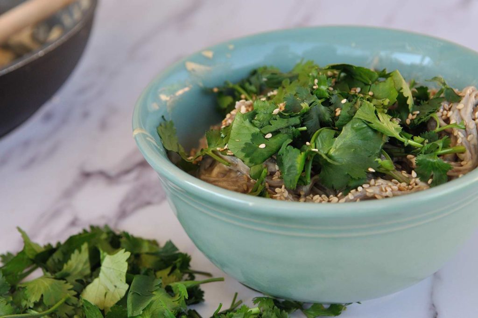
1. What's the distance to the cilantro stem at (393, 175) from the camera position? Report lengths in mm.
331 millimeters
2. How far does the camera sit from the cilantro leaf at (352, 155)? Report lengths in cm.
32.1 centimeters
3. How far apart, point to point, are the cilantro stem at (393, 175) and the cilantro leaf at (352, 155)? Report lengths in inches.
0.9 inches
